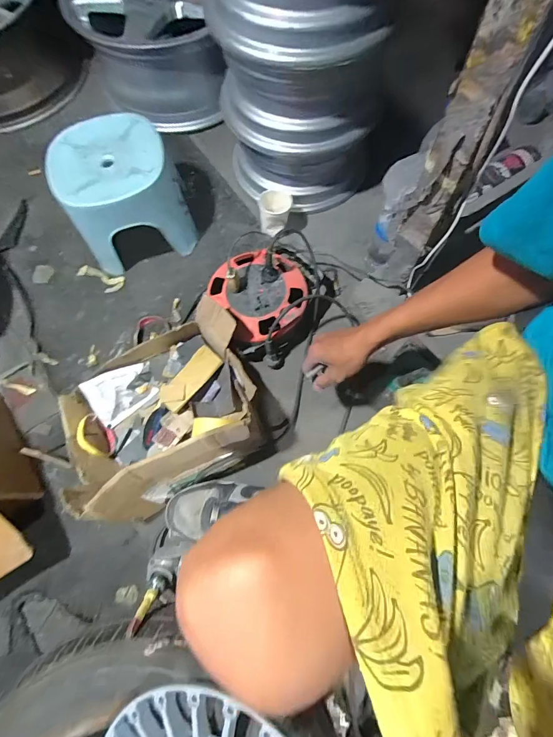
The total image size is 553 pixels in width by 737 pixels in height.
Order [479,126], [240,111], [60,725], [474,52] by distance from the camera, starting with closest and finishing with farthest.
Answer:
[474,52] < [479,126] < [60,725] < [240,111]

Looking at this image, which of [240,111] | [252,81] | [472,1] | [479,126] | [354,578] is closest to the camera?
[354,578]

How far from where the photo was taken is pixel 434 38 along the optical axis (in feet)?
2.567

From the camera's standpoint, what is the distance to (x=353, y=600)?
169 millimetres

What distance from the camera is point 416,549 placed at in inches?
7.50

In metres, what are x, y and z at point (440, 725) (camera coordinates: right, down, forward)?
(0.068, 0.149, 0.145)

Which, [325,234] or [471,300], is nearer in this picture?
[471,300]

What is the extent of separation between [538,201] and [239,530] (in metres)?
0.310

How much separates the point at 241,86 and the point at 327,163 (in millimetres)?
227

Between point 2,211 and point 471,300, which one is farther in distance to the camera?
point 2,211

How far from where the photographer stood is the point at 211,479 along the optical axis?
647mm

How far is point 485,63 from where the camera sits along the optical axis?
0.321 m

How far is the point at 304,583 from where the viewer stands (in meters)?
0.171

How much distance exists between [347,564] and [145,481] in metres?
0.472

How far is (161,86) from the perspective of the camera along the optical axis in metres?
0.904

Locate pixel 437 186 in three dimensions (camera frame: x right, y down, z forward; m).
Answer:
(0.205, -0.232, 0.443)

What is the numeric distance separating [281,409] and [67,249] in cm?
67.8

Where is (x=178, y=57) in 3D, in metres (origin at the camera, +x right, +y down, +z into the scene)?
(-0.230, -0.731, 0.817)

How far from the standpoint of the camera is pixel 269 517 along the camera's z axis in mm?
195

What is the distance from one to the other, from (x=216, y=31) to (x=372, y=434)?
27.99 inches

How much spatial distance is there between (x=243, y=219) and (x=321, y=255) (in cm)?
22.4

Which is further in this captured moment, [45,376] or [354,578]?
[45,376]

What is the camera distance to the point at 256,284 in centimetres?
70.3
